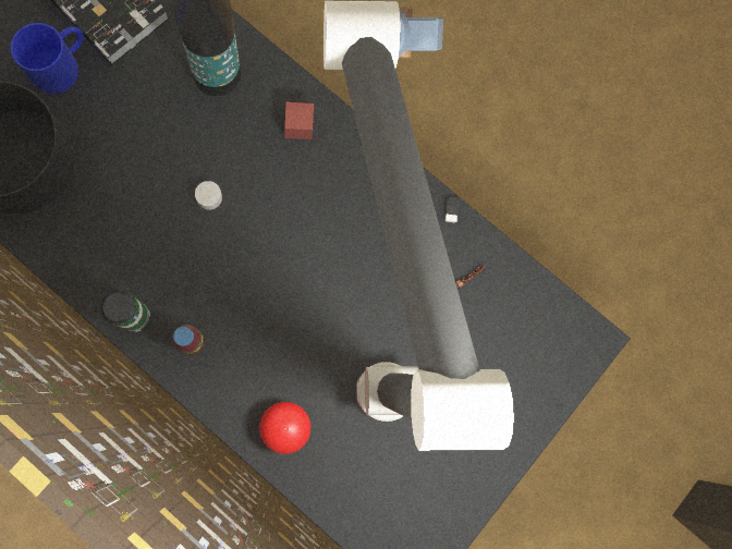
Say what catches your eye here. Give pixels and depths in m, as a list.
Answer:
- plug (451, 209): 1.329 m
- block (299, 120): 1.294 m
- mug (43, 52): 1.315 m
- can (125, 310): 1.124 m

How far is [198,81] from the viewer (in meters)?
1.30

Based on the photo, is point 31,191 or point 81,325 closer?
point 31,191

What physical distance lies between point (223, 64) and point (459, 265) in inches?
21.10

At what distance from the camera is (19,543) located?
6.246ft

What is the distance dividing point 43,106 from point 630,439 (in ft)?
5.70

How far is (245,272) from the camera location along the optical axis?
1288 millimetres

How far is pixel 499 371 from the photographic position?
0.71 meters

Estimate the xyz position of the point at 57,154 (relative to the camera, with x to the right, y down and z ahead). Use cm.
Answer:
(-51.1, -19.9, 119.1)

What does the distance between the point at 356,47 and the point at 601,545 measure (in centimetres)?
172.0

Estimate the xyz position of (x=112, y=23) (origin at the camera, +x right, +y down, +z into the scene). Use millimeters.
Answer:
(-459, -456, 1312)

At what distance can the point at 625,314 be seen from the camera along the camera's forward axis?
2.18 m

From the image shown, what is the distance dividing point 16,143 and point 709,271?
1.90 m

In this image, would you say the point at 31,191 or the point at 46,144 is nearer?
the point at 31,191

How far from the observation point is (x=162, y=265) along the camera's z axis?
1.27m

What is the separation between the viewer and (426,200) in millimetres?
761

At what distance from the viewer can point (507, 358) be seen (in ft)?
4.29
